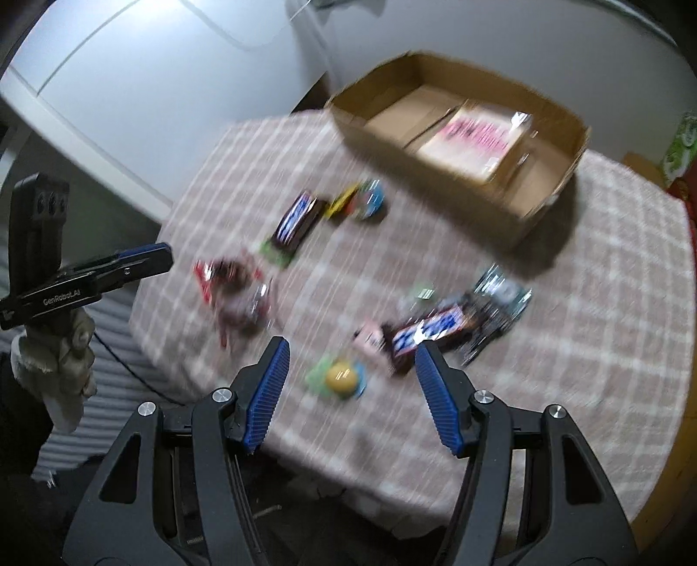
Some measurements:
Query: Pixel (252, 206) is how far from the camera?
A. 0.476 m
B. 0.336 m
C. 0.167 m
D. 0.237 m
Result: B
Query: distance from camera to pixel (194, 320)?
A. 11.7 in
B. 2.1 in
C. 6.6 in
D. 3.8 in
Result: A
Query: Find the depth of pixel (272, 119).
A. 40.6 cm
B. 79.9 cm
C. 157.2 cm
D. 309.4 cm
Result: A
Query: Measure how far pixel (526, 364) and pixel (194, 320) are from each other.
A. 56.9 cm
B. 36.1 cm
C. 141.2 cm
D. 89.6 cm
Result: B
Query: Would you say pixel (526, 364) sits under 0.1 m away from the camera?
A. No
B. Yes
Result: A
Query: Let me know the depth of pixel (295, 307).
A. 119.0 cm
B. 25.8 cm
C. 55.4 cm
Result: B
